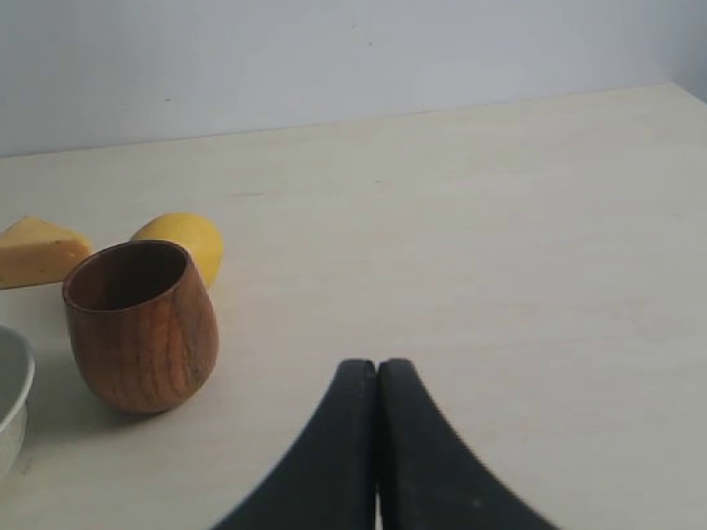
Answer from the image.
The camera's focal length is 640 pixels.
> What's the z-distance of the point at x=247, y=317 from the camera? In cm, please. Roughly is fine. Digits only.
43
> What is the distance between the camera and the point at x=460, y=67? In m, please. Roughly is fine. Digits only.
0.67
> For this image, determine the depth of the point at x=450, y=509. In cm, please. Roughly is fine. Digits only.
7
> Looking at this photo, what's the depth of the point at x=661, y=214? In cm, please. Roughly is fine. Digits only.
49
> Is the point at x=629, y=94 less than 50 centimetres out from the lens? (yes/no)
No.
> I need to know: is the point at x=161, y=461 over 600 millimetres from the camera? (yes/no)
No.
